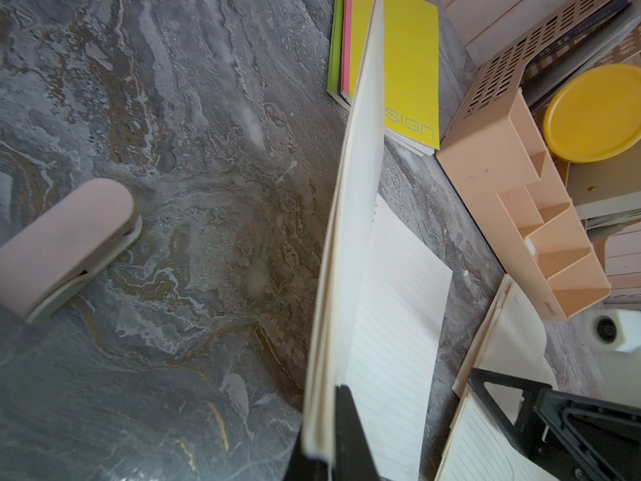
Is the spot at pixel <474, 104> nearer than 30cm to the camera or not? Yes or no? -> no
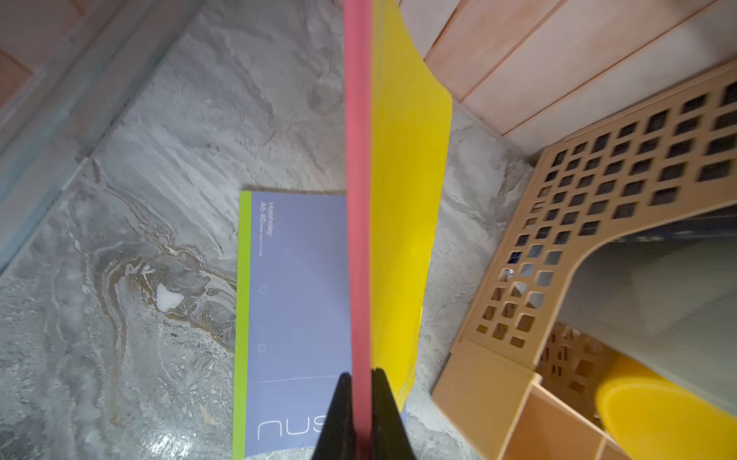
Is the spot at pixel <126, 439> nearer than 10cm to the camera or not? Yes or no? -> no
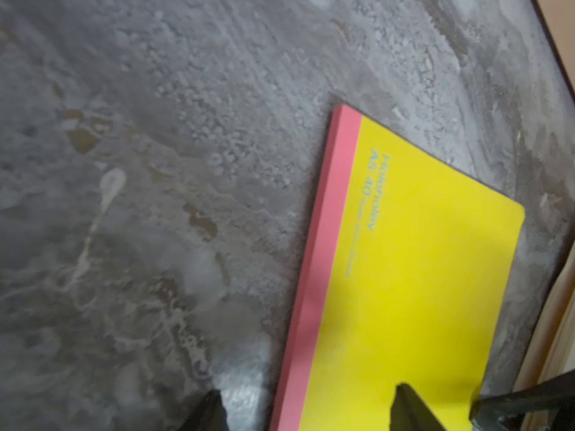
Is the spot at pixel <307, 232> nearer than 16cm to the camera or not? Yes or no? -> yes
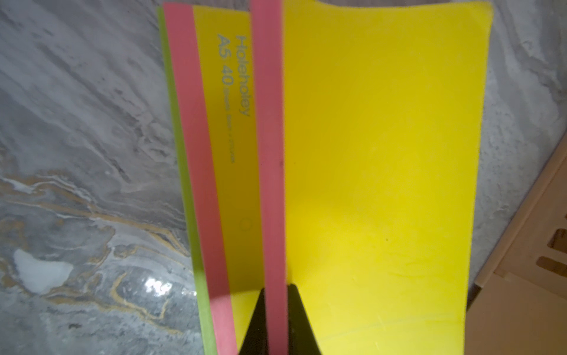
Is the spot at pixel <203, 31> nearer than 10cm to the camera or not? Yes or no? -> yes
